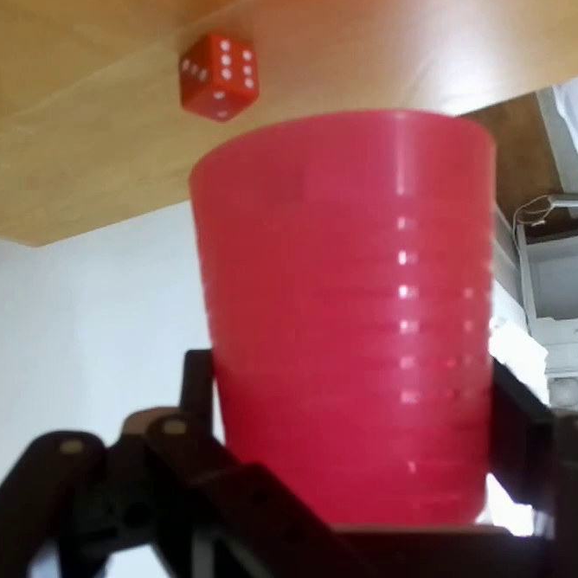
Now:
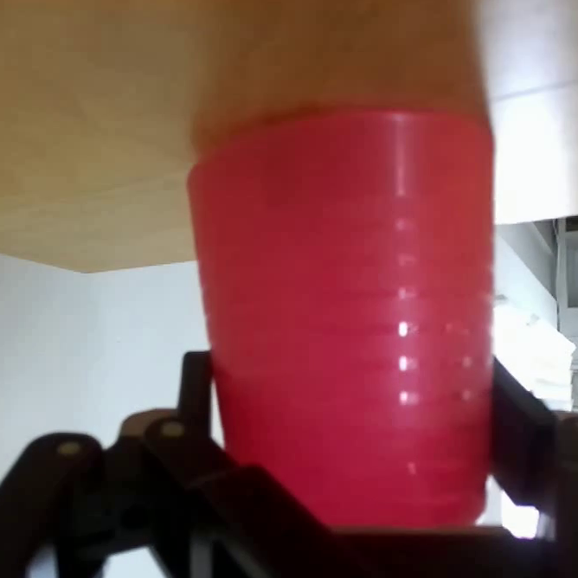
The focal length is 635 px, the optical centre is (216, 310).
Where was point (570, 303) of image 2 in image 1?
[538, 313]
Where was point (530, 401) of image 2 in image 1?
on the gripper
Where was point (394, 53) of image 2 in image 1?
out of view
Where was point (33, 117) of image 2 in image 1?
out of view
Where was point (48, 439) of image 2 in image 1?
on the gripper
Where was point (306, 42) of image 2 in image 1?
out of view
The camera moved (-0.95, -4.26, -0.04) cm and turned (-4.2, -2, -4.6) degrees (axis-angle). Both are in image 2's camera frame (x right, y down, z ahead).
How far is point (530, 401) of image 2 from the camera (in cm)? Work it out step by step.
In image 1: it moves with the camera, so can't triangulate
Depth by eye ≈ 13.3 cm
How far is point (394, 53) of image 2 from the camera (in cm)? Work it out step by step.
In image 1: out of view, so can't triangulate
Depth by eye ≈ 10.4 cm
